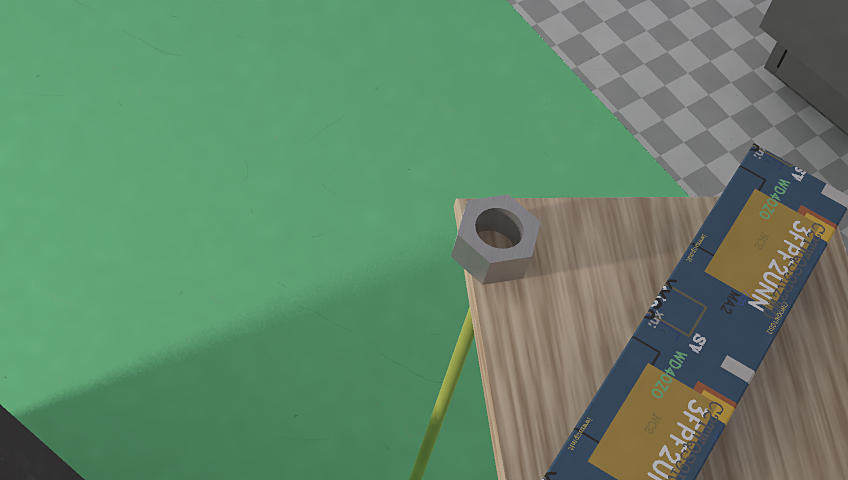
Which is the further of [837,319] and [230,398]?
[230,398]

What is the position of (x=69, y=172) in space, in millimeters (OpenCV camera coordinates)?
(-219, -42, 1046)

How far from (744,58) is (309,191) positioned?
110.0cm

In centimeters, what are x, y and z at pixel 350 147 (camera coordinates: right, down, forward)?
(-4.7, -6.0, 109.3)

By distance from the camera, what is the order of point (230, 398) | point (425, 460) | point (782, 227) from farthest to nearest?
point (230, 398), point (425, 460), point (782, 227)

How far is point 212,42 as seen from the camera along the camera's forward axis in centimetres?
112.3

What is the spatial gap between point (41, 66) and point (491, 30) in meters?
0.31

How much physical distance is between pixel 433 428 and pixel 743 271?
0.762 ft

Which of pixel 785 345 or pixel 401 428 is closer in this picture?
pixel 785 345

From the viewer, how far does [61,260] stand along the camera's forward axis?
39.75 inches

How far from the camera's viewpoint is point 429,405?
39.18 inches

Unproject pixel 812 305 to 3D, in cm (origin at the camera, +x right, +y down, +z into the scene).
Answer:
(16.8, 2.8, 73.1)

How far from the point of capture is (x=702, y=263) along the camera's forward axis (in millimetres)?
682

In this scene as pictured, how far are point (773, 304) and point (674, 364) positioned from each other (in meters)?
0.05

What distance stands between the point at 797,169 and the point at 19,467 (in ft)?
1.14

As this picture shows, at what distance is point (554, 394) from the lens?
2.246 feet

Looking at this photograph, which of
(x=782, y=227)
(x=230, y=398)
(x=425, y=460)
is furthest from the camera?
(x=230, y=398)

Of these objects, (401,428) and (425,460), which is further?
(401,428)

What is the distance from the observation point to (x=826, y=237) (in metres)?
0.70

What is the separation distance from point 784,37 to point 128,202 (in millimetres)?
968

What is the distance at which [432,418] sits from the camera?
2.805 feet

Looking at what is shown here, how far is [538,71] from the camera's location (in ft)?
3.79

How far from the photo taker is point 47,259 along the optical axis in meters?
1.01
